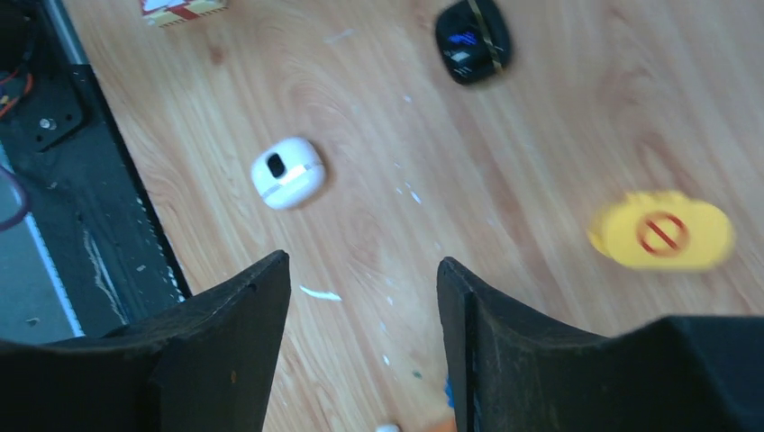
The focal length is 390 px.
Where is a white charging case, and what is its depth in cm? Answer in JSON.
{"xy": [287, 168], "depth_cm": 27.7}
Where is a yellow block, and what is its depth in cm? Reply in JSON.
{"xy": [661, 231], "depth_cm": 21.5}
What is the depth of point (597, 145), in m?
0.25
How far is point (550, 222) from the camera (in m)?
0.26
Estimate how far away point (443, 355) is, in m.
0.28
